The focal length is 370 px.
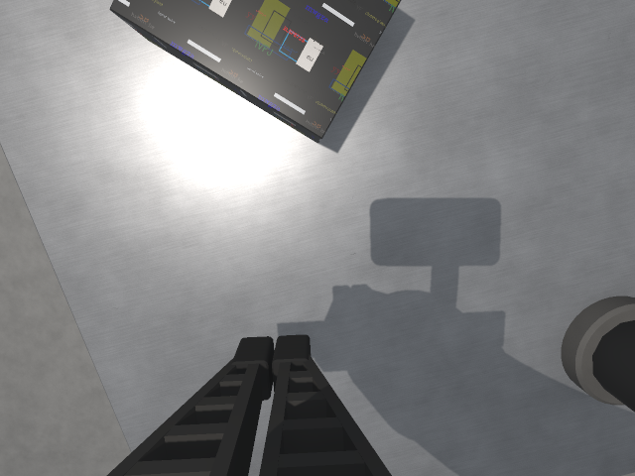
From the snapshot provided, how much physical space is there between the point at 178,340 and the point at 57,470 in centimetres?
155.5

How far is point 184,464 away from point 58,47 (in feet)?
0.967

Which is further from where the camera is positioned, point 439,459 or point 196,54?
point 439,459

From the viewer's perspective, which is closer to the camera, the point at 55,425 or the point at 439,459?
the point at 439,459

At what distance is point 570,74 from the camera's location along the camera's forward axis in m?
0.274

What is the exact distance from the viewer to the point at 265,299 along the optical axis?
0.979 ft

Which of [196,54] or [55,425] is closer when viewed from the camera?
[196,54]

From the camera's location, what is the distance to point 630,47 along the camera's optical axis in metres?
0.272

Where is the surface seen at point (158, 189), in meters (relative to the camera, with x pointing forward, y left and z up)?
(0.277, 0.118, 0.036)

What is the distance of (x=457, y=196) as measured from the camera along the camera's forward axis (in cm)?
28.9

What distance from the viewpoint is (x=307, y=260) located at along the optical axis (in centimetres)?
29.3

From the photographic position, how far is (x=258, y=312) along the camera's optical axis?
300mm

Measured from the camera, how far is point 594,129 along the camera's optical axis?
28.3 cm

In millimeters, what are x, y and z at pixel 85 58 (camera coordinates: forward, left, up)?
(258, 159, 124)

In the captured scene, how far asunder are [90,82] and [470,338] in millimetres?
349

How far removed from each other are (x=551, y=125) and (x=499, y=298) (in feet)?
0.458

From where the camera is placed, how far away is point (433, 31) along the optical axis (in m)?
0.264
